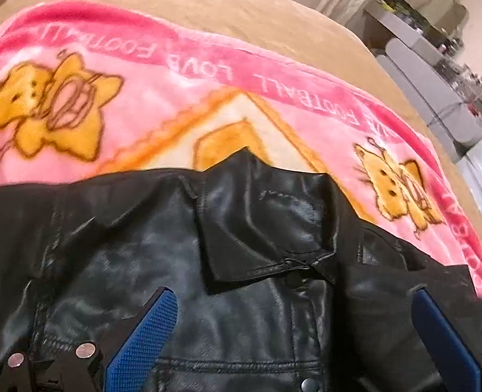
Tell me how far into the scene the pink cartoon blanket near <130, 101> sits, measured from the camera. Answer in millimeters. 341mm
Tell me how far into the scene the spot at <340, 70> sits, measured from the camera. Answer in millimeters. 773mm
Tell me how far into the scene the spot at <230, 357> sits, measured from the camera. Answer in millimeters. 201mm
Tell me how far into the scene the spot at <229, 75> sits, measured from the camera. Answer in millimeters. 469mm
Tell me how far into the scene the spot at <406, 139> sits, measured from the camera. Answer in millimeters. 589mm
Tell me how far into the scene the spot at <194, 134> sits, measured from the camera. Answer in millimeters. 352mm
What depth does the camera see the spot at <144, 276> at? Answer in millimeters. 210mm
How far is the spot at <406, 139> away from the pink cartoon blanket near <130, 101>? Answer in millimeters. 586mm
